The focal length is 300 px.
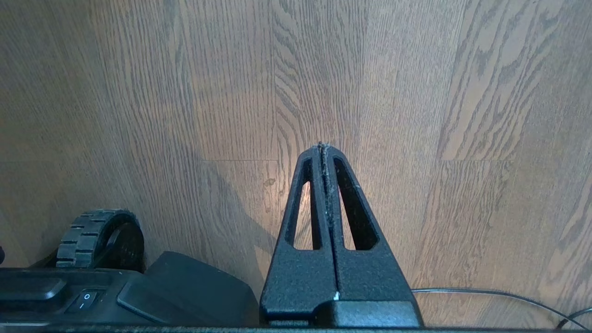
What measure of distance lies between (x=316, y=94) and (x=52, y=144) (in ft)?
1.42

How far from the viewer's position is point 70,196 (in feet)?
1.71

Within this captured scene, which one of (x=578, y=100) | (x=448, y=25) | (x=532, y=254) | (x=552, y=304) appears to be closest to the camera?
(x=448, y=25)

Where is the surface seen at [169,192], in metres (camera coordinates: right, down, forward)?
(-0.218, 0.039, 0.510)

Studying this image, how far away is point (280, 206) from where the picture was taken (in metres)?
0.51

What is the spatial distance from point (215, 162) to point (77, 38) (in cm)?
25.4

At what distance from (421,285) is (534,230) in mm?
216

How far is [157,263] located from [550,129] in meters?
0.64

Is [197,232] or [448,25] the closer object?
[448,25]

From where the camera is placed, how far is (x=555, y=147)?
17.81 inches

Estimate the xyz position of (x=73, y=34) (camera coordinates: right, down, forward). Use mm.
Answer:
(-309, -187, 410)

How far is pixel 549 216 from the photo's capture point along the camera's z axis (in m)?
0.50

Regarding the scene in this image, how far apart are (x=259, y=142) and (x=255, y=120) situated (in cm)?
3.5

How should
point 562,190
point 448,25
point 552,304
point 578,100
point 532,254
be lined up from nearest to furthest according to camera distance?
point 448,25
point 578,100
point 562,190
point 532,254
point 552,304

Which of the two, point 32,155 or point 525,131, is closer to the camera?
point 525,131

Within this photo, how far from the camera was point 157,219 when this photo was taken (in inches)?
21.05

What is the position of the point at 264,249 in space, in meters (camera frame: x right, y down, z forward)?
(-0.059, 0.149, 0.551)

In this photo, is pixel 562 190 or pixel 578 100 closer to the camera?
pixel 578 100

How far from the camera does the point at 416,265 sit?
0.54 metres

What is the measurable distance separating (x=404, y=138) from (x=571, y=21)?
25.0 cm

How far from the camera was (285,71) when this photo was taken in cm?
42.0

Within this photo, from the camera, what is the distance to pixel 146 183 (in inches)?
19.85

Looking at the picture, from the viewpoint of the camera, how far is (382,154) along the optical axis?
462mm
